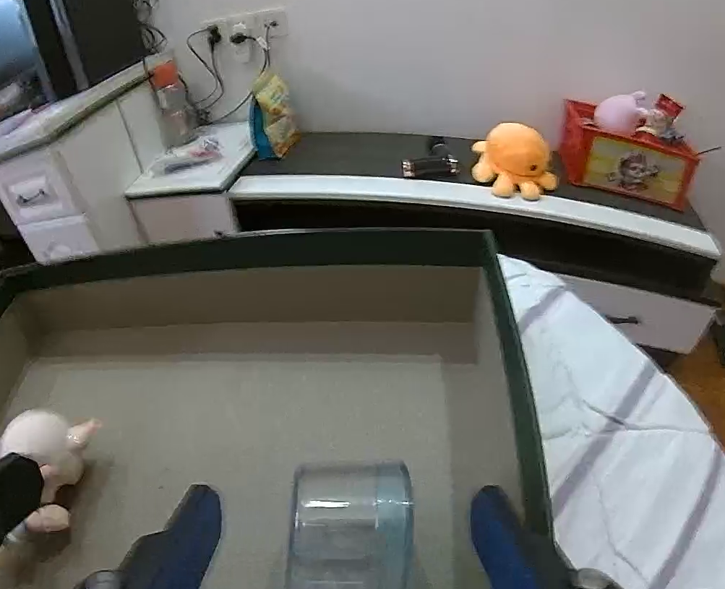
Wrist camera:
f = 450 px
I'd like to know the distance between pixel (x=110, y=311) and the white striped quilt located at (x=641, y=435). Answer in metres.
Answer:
0.286
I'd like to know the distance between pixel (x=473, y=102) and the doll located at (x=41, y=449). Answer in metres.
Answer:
1.210
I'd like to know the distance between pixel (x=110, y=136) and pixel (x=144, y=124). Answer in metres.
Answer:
0.143
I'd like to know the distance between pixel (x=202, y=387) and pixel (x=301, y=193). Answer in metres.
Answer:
0.813
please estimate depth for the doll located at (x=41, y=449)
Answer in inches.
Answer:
5.7
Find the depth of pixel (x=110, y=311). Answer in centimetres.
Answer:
22.9
